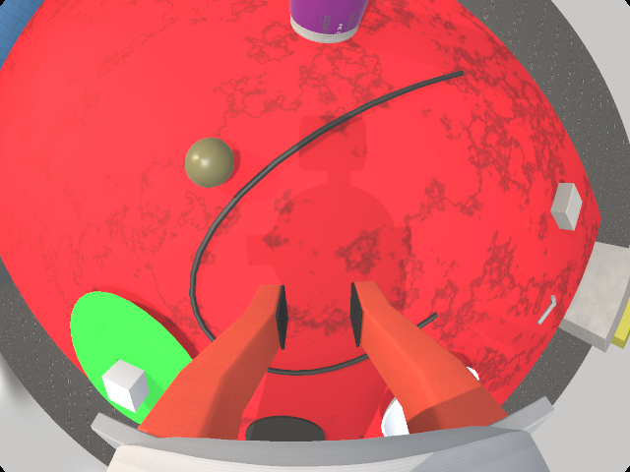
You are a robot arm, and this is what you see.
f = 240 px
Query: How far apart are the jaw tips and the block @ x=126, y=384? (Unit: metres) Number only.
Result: 0.256
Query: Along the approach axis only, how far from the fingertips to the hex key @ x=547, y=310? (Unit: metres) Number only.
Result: 0.095
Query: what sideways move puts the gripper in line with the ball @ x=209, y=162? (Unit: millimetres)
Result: left by 75
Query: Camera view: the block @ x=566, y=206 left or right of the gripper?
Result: right
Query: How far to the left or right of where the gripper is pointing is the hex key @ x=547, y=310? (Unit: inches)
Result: right by 14.2
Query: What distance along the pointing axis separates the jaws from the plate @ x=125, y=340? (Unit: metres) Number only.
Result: 0.062
